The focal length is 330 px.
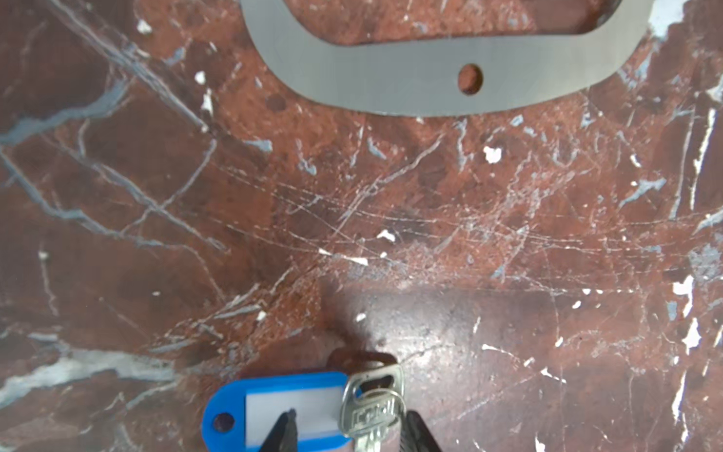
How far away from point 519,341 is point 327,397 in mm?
73

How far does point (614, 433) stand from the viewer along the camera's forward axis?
14.1cm

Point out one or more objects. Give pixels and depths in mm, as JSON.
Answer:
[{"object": "blue tag", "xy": [238, 420], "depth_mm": 93}]

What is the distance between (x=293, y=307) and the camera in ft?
0.320

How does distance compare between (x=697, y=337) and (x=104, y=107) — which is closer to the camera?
(x=104, y=107)

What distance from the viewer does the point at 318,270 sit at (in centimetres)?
9.8

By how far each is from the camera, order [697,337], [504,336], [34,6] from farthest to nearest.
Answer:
[697,337] → [504,336] → [34,6]

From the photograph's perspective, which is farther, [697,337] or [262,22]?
[697,337]

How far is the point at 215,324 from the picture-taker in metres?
0.092

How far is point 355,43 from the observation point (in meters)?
0.094

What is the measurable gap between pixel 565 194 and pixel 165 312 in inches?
5.25

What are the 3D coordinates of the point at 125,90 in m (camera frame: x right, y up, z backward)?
(-0.058, 0.031, -0.080)

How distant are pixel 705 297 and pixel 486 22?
0.476 feet

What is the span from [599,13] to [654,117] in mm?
42

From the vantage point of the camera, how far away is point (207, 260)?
0.089m

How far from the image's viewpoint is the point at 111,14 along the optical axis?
0.078 m

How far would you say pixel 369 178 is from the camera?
99 mm

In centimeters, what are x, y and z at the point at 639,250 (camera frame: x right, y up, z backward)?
(10.8, -0.9, -13.1)
